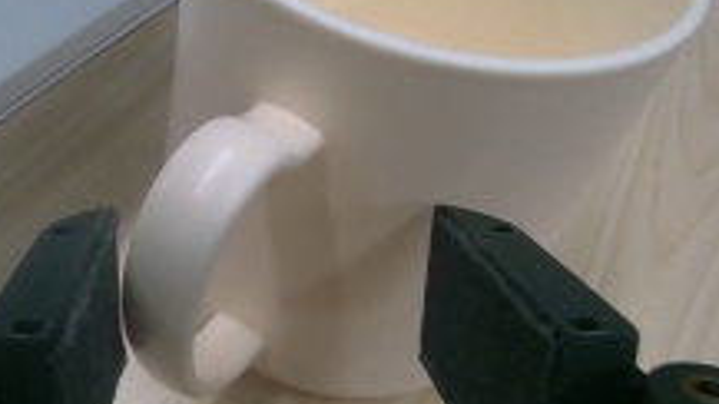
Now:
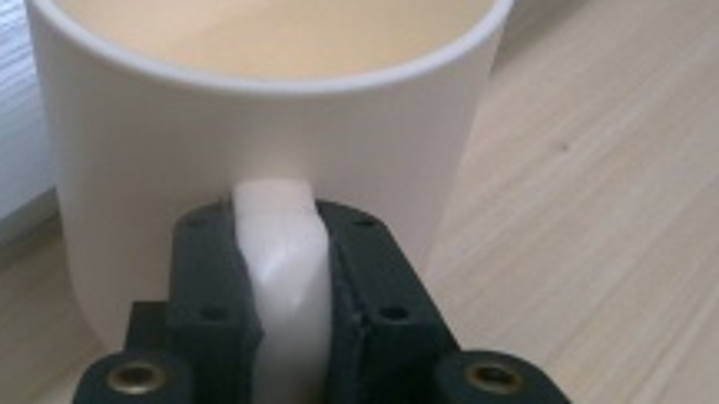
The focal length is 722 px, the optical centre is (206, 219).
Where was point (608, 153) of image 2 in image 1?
hidden
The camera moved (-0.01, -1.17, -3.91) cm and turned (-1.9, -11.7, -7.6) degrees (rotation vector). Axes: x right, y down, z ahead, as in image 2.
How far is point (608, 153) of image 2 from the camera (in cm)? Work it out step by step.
In image 1: hidden, so can't triangulate
Depth by eye ≈ 25.0 cm
